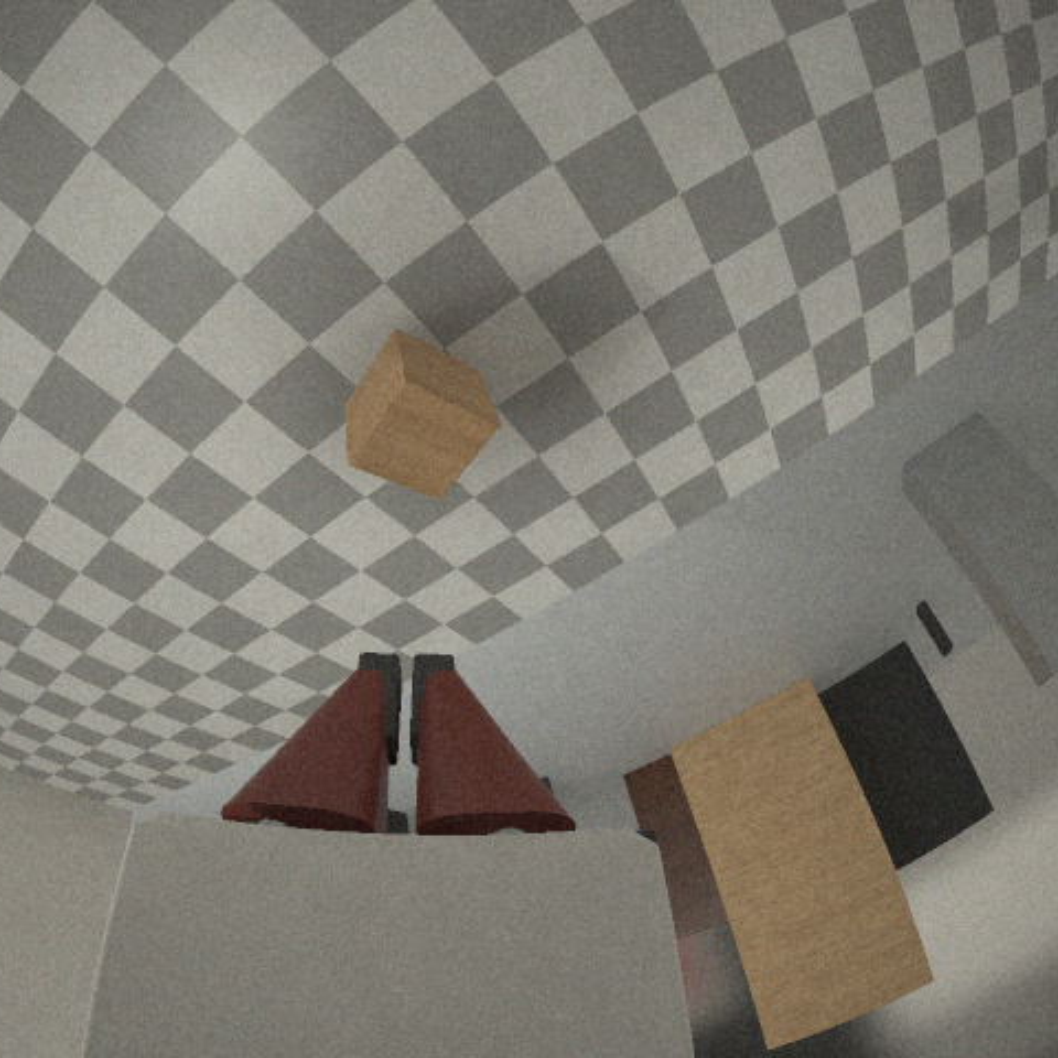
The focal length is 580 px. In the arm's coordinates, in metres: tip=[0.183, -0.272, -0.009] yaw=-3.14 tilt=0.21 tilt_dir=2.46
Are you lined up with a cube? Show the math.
Cube: at (417, 417)
Where the gripper would land: (380, 461)
Gap right in the picture ≈ 0.012 m
Gap up in the picture ≈ 0.015 m
Picture right, in the arm's axes = (cos(yaw), sin(yaw)) = (cos(-3.14), sin(-3.14)) = (-1.000, -0.002)
Picture up, in the arm's axes = (-sin(yaw), cos(yaw)) = (0.002, -1.000)
Move = gap right × picture right + gap up × picture up = 0.012 × (-1.000, -0.002) + 0.015 × (0.002, -1.000) = (-0.012, -0.015) m
New position = tip + move = (0.183, -0.272) + (-0.012, -0.015) = (0.171, -0.287) m
Distance to move = √((-0.012)² + (-0.015)²) = 0.019 m
Lined up (within 0.02 m)? 0.019 < 0.02, so yes
